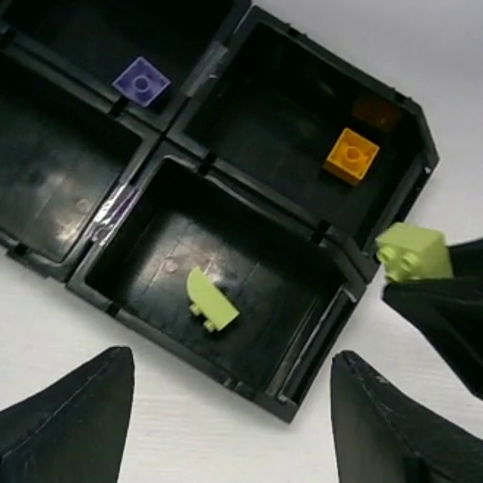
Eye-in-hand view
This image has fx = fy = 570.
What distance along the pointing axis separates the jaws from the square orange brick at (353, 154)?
29.7 centimetres
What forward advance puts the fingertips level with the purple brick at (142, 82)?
33.1 centimetres
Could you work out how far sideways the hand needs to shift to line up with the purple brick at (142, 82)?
Left: 8.0 centimetres
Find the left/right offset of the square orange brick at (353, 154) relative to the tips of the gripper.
Right: 8.8 centimetres
